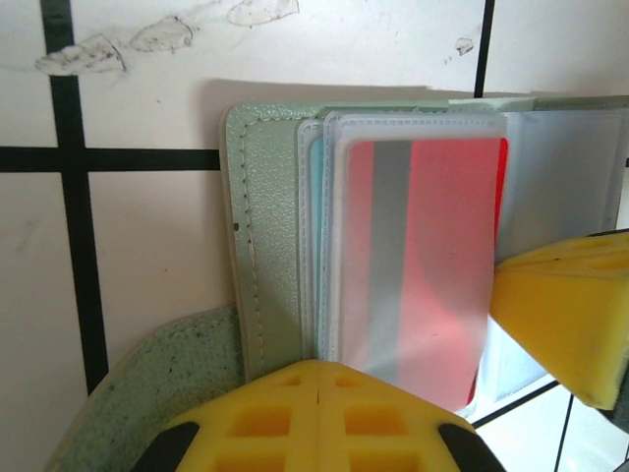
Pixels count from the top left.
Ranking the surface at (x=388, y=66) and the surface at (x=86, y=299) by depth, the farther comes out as the surface at (x=388, y=66).
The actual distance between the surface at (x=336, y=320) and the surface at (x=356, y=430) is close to 2.5 cm.
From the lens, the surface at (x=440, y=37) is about 9.7 cm away.
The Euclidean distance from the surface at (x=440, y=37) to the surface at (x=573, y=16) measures 6.0 cm.
